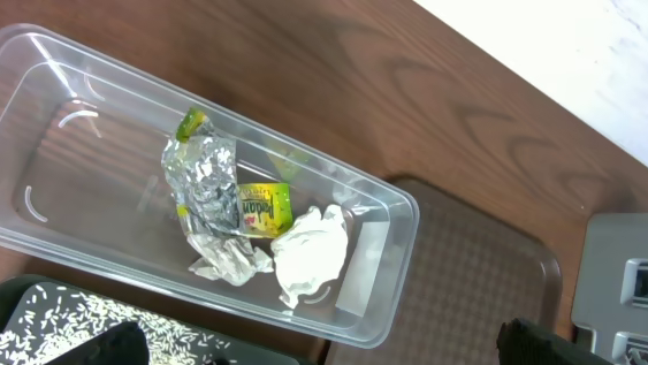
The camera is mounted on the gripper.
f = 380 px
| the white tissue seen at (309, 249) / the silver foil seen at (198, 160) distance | 13 centimeters. |
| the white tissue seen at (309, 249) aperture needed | 6 centimeters. |
